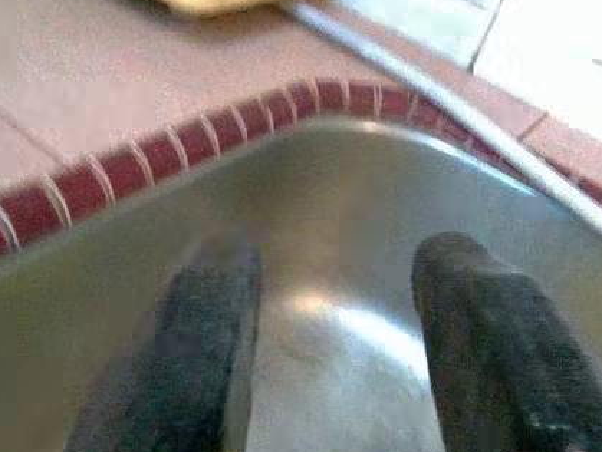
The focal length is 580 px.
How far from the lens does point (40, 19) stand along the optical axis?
279 millimetres

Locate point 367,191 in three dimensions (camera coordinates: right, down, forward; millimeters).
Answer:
(36, -19, 318)

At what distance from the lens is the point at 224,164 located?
257 millimetres

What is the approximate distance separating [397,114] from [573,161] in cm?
9.7

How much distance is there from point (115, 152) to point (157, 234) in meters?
0.040

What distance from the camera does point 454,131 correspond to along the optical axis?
1.012 ft

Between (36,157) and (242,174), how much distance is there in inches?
3.76

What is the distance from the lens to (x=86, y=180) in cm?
20.4

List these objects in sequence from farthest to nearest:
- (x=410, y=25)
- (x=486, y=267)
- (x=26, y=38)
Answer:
(x=410, y=25) → (x=26, y=38) → (x=486, y=267)

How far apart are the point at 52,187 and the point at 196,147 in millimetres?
65

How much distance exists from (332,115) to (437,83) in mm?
61

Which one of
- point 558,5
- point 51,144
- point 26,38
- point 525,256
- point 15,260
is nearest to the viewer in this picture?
point 15,260

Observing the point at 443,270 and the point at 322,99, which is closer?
the point at 443,270

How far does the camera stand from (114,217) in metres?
0.213

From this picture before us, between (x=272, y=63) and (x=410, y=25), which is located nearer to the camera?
(x=272, y=63)

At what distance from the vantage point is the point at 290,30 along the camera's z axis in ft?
1.133

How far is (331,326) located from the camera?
1.170ft

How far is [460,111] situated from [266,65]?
0.104 metres

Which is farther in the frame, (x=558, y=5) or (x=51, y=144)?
(x=558, y=5)

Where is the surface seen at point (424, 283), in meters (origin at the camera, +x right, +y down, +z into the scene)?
(0.020, 0.009, 0.094)

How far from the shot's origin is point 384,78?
1.072 ft

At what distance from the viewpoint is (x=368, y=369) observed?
347 millimetres

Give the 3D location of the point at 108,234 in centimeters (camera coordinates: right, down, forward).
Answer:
(-7.2, 0.3, 21.4)
